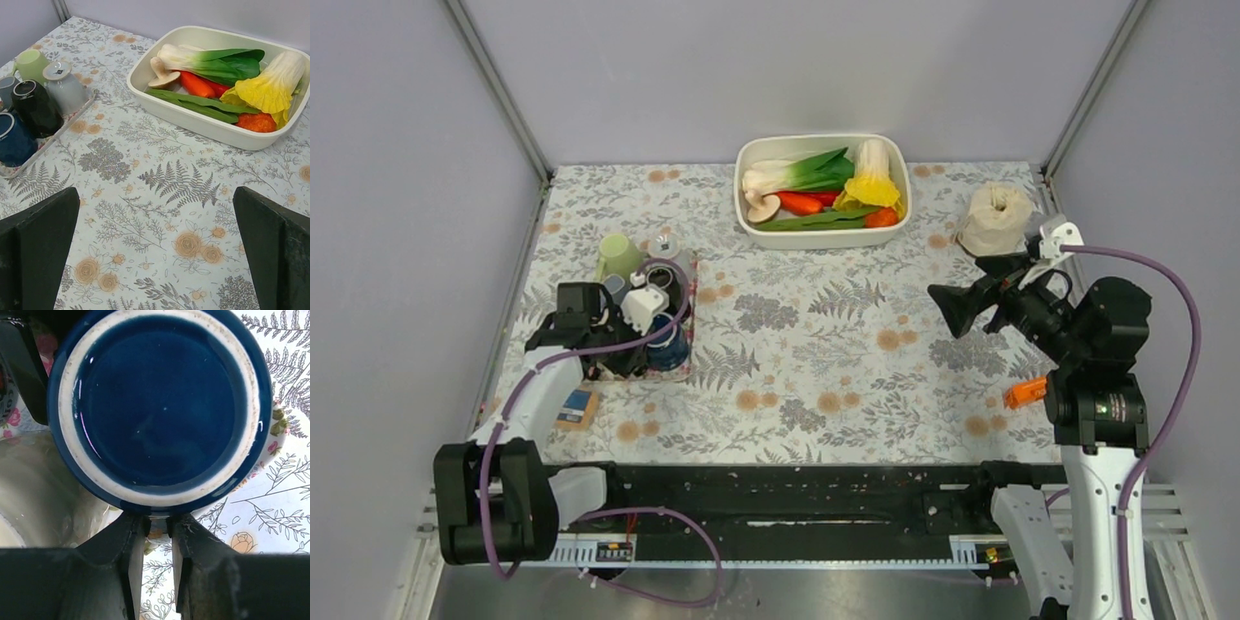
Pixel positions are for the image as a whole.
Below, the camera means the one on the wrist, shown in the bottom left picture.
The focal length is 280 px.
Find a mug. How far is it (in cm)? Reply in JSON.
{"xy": [158, 407], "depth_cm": 10.1}
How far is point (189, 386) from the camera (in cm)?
9.9
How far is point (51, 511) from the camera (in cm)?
12.0
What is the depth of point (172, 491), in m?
0.105
